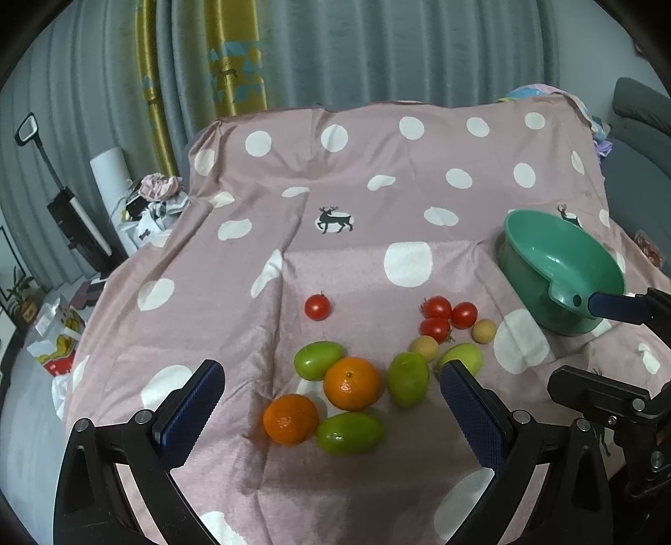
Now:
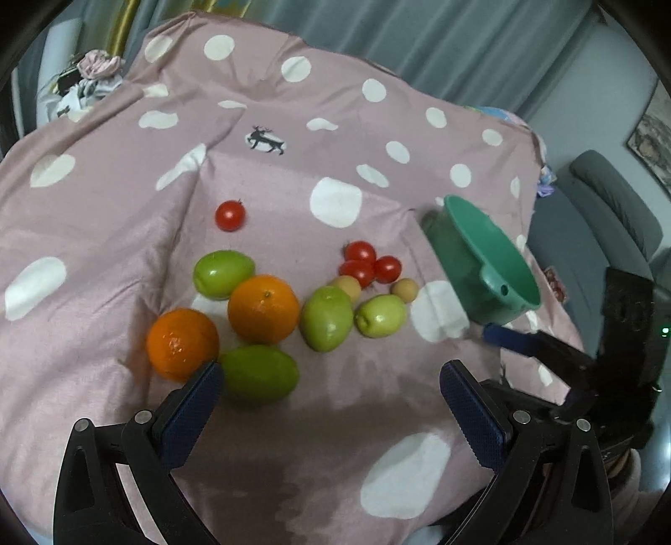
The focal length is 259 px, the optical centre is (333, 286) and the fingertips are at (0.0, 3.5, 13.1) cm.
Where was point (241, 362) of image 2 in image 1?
[334, 427]
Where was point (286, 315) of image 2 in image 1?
[367, 386]
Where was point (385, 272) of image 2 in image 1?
[463, 319]
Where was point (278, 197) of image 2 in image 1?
[356, 277]
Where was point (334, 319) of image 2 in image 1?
[410, 381]
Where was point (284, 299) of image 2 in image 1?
[364, 374]
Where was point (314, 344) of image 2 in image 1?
[398, 403]
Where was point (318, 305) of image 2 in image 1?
[396, 372]
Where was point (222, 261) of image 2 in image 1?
[313, 352]
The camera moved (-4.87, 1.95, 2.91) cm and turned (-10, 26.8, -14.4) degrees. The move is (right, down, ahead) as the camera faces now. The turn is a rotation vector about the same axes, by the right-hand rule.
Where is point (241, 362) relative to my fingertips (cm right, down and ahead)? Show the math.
Match in image 1: (334, 427)
Lens distortion: large, but it mostly cancels out here
Without the rotation = (334, 427) rotated by (10, -26.8, 14.4) degrees = (176, 368)
Shift in x = 176 - 241 = -65 px
Pixels from centre = 176 - 333 = -157 px
Depth = (focal length * move right - pixels from centre * move ahead) / shift = (259 * (-4.87) - (-157) * 2.91) / (-65) = (-1261.33 - (-456.87)) / (-65) = -804.46 / (-65) = 12.4 cm
Right of the camera ≈ -4.8 cm
Down from the camera ≈ 3.9 cm
Offset = (right, down, depth) - fingertips = (-4.8, 3.9, 12.4) - (0.0, 3.5, 13.1) = (-4.8, 0.4, -0.7) cm
Would the fingertips close on that exact spot? maybe
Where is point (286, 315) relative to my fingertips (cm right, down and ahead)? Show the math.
Match in image 1: (367, 386)
Lens distortion: small
Without the rotation = (367, 386) rotated by (10, -26.8, 14.4) degrees = (223, 331)
Shift in x = 223 - 286 = -63 px
Pixels from centre = 223 - 333 = -110 px
Depth = (focal length * move right - pixels from centre * move ahead) / shift = (259 * (-4.87) - (-110) * 2.91) / (-63) = (-1261.33 - (-320.1)) / (-63) = -941.23 / (-63) = 14.9 cm
Right of the camera = (x - centre x) * depth / focal length = (286 - 333) * 14.9 / 259 = -2.7 cm
Down from the camera = (y - centre y) * depth / focal length = (315 - 286) * 14.9 / 259 = 1.7 cm
Offset = (right, down, depth) - fingertips = (-2.7, 1.7, 14.9) - (0.0, 3.5, 13.1) = (-2.7, -1.8, 1.8) cm
Would the fingertips close on that exact spot? no
